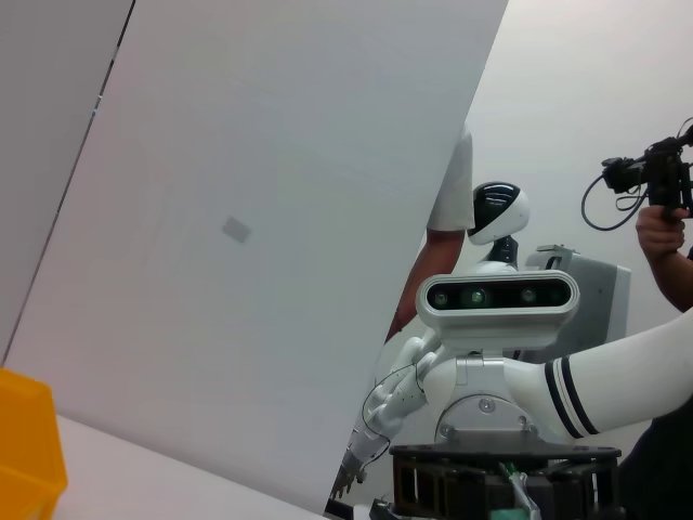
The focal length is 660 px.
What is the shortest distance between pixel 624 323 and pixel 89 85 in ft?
5.813

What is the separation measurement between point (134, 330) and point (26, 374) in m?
0.133

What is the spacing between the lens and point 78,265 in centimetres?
75.8

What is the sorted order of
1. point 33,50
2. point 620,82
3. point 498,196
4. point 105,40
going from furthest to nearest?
point 620,82 > point 498,196 > point 105,40 > point 33,50

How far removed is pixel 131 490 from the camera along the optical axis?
0.631 meters

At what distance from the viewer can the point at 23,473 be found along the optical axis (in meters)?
0.453

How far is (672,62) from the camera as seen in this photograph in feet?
8.584

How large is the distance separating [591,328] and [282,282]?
146.3 centimetres

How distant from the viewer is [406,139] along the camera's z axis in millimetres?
749

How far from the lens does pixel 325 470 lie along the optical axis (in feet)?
2.484

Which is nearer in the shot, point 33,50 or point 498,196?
point 33,50

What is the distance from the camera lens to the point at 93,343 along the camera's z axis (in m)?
0.759

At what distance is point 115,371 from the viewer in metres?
0.759

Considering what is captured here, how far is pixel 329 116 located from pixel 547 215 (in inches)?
78.14

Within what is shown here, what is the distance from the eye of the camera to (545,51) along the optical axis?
2.625 meters

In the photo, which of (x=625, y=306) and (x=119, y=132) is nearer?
(x=119, y=132)

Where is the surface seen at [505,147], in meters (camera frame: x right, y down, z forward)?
(0.644, -0.446, 2.567)

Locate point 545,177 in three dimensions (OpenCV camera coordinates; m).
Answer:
(0.799, -0.333, 2.570)

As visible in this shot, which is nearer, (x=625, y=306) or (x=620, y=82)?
(x=625, y=306)

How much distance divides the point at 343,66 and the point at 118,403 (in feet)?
1.514

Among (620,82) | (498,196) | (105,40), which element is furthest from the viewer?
(620,82)

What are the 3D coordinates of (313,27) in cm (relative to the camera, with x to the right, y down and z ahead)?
(-2.9, -26.5, 74.7)

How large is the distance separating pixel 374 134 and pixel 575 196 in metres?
2.044
